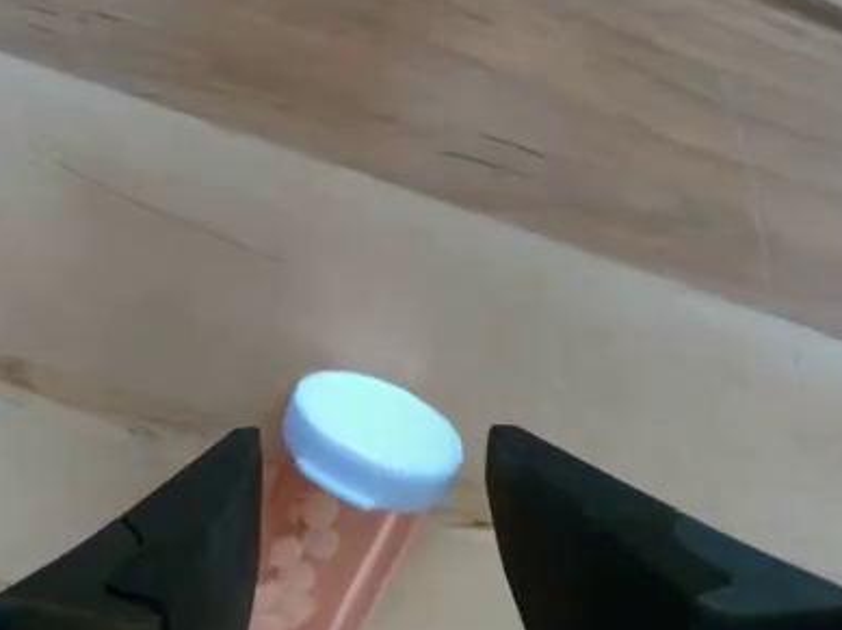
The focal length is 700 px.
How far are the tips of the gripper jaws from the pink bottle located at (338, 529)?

18 mm

